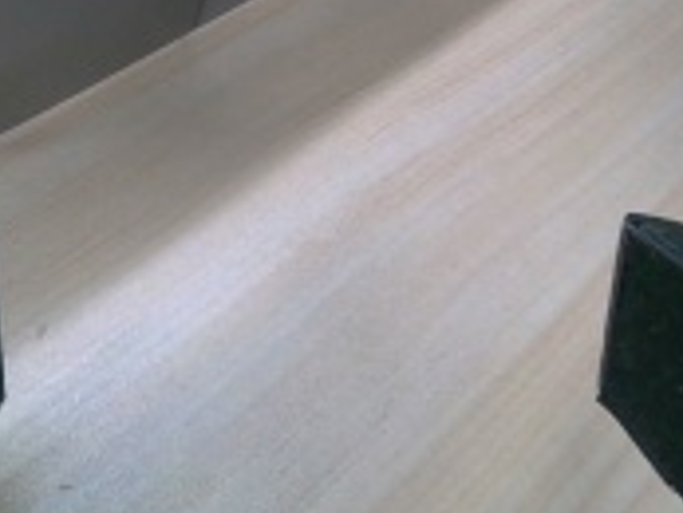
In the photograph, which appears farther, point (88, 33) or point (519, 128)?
point (519, 128)

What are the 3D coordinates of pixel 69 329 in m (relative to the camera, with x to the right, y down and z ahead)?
(-0.043, 0.012, 0.132)

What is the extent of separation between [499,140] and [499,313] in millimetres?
40

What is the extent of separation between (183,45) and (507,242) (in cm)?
7.3

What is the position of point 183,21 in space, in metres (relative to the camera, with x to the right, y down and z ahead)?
(-0.031, -0.046, 0.162)

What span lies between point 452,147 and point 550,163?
0.021 m

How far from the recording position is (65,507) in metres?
0.119

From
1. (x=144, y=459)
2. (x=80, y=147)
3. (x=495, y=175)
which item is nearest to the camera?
(x=144, y=459)

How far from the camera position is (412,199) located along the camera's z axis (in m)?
0.165

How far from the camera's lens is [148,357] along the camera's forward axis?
134 millimetres

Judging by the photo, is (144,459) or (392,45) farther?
(392,45)

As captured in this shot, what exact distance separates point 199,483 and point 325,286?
4.1cm

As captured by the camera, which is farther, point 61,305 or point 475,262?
point 475,262

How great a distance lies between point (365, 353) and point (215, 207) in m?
0.036

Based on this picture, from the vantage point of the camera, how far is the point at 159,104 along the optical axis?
0.520 feet

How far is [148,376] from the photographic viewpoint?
0.434 ft

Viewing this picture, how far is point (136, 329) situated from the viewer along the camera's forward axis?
0.136 meters

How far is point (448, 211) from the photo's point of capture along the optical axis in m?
0.166

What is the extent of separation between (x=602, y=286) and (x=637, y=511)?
0.136 ft

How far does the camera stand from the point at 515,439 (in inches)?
5.77

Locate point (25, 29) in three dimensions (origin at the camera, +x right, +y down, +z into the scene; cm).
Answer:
(-4.8, -3.5, 12.5)

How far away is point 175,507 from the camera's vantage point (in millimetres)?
124

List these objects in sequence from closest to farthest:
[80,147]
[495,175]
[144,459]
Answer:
1. [144,459]
2. [80,147]
3. [495,175]
